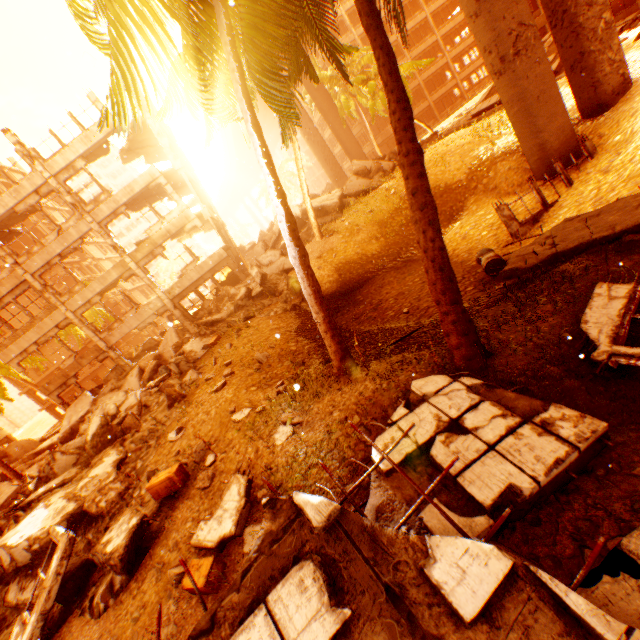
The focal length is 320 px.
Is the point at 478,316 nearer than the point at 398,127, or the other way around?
the point at 398,127

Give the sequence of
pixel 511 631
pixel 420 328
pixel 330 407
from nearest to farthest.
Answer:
pixel 511 631 < pixel 330 407 < pixel 420 328

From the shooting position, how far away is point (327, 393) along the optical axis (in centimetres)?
680

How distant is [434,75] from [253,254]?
37155 millimetres

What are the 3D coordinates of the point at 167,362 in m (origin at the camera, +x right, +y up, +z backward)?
(-9.25, -2.58, -19.41)

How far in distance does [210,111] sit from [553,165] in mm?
11694

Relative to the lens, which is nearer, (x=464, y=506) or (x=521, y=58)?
(x=464, y=506)

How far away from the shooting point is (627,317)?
14.6ft

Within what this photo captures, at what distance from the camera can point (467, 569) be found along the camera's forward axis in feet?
7.63

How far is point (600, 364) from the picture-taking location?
4215mm

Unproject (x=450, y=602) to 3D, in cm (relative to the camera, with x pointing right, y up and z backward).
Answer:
(93, -201, -227)

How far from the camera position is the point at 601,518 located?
3.04m

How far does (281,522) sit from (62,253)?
75.9 ft

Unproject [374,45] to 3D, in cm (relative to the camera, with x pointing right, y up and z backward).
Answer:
(91, 458, -534)

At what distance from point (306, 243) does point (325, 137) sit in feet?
150

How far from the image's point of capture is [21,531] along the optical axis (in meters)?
7.70

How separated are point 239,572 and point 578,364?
5.05 metres

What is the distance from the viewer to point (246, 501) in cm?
509

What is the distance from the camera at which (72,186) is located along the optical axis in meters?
72.3

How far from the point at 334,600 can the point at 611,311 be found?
5101mm

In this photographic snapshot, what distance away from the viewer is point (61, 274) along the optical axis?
39531 mm

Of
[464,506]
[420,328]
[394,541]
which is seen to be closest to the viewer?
[394,541]

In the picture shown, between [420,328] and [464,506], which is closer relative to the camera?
[464,506]
